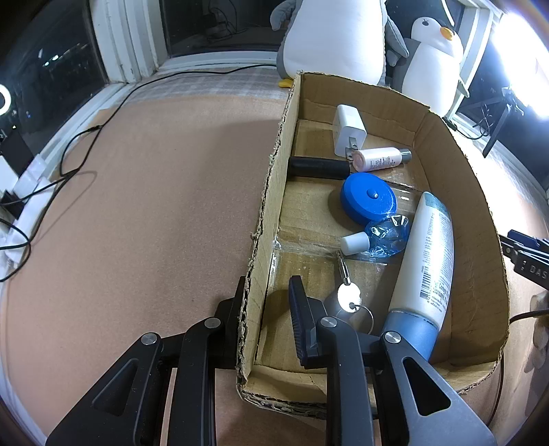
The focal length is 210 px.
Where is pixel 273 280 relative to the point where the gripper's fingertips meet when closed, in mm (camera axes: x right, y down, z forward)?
(2, -2, 1)

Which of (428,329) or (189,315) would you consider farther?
(189,315)

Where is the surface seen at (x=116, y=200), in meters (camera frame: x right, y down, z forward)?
(-0.151, -0.027, 0.165)

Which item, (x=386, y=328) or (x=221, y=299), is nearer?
(x=386, y=328)

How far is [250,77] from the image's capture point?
0.300 m

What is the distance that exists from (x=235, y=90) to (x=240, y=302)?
0.306 meters

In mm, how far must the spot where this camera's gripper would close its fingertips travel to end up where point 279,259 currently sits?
17

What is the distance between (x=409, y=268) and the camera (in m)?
0.110

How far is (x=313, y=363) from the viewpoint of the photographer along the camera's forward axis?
6.5cm

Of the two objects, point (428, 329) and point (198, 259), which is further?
point (198, 259)

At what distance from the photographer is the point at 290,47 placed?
22.6 centimetres

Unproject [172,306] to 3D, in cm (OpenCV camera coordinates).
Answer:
(-6.7, 5.3, 12.5)

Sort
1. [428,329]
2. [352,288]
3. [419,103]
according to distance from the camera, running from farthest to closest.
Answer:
[419,103] > [352,288] > [428,329]

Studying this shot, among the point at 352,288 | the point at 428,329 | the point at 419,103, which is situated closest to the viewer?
the point at 428,329

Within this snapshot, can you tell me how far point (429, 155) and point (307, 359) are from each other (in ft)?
0.784

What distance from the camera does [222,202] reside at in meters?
0.165

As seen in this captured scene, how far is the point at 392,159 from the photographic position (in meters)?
0.169

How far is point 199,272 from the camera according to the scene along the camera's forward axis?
0.452 ft

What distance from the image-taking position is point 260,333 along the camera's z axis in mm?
115

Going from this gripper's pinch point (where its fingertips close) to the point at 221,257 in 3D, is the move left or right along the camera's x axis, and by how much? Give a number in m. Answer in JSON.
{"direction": "left", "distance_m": 0.035}

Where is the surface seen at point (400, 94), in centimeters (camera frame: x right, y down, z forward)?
(14.3, -14.8, 16.7)

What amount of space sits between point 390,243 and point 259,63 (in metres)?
0.408

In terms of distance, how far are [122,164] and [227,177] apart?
5.24 inches

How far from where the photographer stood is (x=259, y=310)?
10.4 cm

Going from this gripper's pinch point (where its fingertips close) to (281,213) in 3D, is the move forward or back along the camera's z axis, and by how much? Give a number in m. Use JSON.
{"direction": "forward", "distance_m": 0.027}

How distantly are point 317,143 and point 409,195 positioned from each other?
10.5cm

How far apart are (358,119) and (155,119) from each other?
9.82 inches
